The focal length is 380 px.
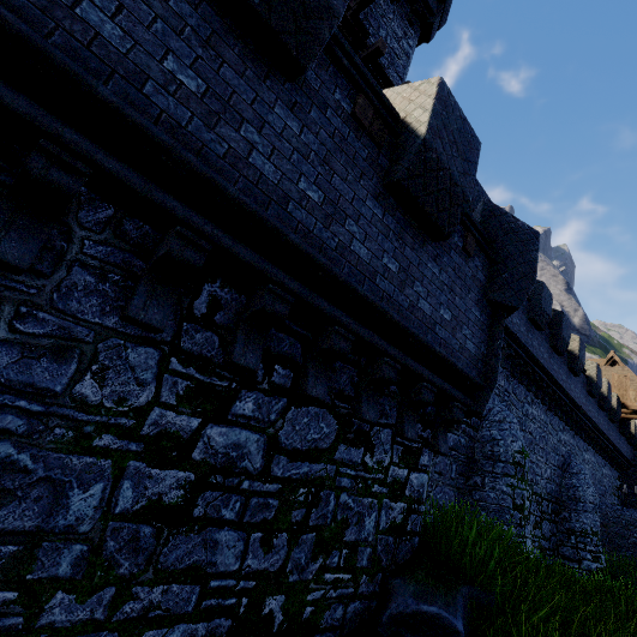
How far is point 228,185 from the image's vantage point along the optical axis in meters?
3.36

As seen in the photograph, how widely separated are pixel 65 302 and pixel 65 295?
5 centimetres

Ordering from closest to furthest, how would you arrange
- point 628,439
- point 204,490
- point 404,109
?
point 204,490 → point 404,109 → point 628,439

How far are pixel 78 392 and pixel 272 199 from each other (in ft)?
7.58

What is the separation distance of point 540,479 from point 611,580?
5.30 m

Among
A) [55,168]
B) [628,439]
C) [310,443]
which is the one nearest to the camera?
[55,168]

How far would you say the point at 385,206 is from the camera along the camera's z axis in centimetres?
497

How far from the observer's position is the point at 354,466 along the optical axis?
5.00 m

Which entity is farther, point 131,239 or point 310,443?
point 310,443

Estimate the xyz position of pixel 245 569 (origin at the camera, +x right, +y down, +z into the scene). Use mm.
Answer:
(-707, 2471, 3890)

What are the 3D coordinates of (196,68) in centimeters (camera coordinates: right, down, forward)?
(-102, -212, 328)

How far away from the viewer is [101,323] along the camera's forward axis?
10.4 feet

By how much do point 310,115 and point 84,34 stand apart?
209 cm

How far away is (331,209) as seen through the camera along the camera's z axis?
4.29 m

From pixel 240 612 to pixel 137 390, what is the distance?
243 centimetres

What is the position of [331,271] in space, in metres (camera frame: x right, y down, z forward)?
(0.16, -0.51, 4.16)

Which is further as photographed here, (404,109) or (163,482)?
(404,109)

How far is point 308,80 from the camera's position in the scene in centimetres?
416

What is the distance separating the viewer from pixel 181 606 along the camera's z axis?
3467 mm

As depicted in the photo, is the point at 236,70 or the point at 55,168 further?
the point at 236,70

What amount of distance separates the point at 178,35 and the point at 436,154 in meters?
3.22

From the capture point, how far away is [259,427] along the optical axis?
4.08m

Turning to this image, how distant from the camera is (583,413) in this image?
69.6 feet
